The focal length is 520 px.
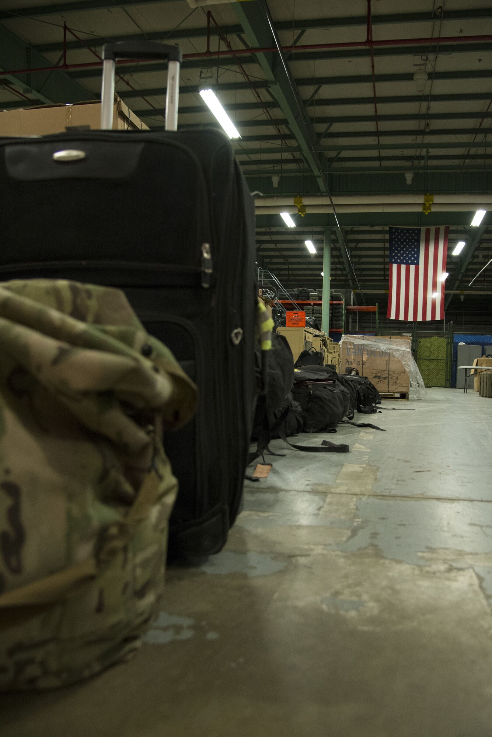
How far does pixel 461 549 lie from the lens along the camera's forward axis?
122 centimetres

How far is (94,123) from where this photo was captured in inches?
78.7

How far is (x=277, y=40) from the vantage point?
5598 mm

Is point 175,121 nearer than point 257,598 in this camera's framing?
No

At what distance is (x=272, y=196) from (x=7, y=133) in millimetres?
8101

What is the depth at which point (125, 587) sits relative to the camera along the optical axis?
0.66 m

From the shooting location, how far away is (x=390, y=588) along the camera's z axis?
0.99 m

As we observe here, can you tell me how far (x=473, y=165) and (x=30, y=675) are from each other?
33.4 feet

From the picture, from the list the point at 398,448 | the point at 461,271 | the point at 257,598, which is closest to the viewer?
the point at 257,598

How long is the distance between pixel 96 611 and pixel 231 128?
279 inches

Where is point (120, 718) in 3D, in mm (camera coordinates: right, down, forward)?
(-148, 414, 615)

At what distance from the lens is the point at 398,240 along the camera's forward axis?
9.55m

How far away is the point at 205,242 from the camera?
39.9 inches

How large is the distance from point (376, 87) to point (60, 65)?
405cm

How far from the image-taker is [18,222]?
1.01 meters

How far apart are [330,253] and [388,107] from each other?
672 centimetres

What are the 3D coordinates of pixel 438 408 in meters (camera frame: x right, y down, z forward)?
(2.31, 0.48, 6.25)

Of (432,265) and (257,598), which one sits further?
(432,265)

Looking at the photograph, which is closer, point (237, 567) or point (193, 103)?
point (237, 567)

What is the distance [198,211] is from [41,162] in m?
0.31

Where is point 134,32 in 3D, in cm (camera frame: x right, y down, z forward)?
(-128, -386, 597)

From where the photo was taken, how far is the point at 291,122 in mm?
7062

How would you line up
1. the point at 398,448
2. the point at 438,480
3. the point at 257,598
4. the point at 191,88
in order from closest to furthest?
the point at 257,598, the point at 438,480, the point at 398,448, the point at 191,88
